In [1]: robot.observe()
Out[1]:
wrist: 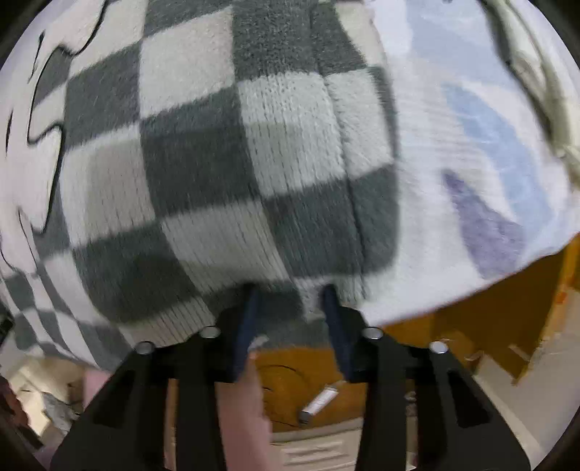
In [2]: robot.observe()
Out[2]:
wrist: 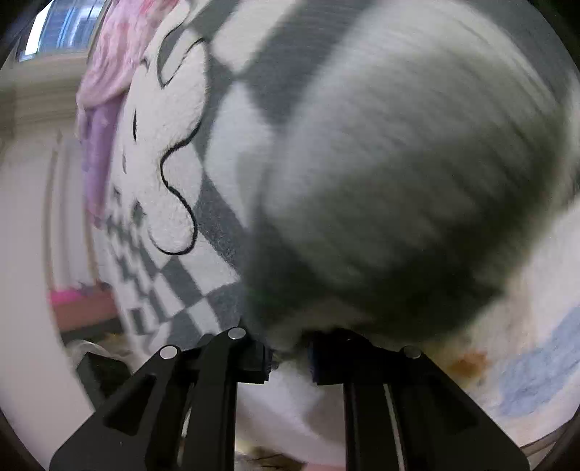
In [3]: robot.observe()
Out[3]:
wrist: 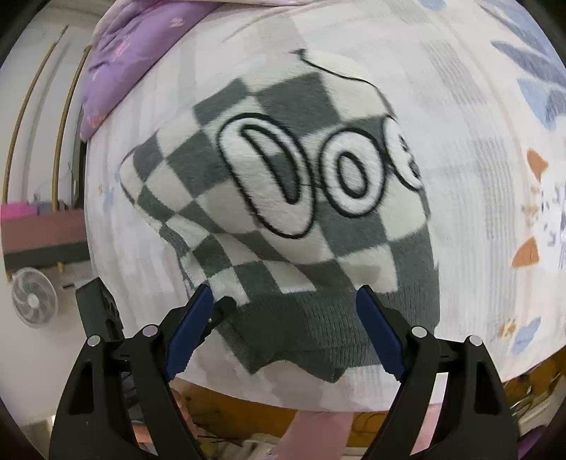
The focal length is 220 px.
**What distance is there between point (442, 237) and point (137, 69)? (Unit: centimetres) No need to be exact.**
roughly 80 centimeters

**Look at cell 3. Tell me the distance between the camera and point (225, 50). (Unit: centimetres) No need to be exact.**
roughly 34 centimeters

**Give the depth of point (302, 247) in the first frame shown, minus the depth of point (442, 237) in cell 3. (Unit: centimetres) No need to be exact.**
-11 centimeters

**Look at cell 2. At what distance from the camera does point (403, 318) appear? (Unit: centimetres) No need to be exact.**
roughly 7 centimeters

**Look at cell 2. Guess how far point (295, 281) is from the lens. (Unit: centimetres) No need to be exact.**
roughly 9 centimeters

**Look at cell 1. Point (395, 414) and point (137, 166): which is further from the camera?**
point (137, 166)

